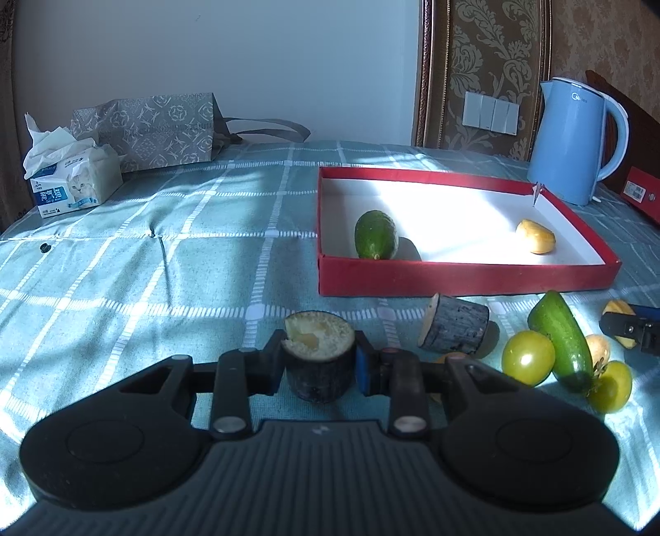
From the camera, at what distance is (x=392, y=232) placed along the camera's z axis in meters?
0.212

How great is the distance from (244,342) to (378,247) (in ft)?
0.338

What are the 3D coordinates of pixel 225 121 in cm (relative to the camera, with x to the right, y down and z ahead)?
(-18.0, -26.7, 52.3)

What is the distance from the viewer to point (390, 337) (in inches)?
7.26

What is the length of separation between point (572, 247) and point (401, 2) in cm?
64.3

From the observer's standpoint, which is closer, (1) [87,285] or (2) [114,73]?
(1) [87,285]

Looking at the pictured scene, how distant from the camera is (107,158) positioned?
36.1cm

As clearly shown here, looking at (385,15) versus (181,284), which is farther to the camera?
(385,15)

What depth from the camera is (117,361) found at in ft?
0.512

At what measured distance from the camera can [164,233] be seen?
28.5cm

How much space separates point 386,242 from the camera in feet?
0.658

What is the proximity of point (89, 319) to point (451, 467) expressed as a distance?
0.240 meters

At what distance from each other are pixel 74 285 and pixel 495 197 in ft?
1.603

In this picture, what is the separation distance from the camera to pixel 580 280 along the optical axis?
0.677 ft

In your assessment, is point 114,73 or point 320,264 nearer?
point 320,264

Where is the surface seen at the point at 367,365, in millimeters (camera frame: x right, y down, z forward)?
(16, 37, 104)

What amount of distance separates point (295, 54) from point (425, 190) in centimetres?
49.5

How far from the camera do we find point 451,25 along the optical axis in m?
0.506

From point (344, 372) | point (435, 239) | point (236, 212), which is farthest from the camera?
point (236, 212)

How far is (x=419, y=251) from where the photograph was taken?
26.0 cm

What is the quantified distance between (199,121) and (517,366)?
514 millimetres

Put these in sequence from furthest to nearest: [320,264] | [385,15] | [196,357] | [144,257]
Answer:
1. [385,15]
2. [144,257]
3. [320,264]
4. [196,357]

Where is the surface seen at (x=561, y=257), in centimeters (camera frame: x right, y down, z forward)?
(26.5, -0.4, 26.2)
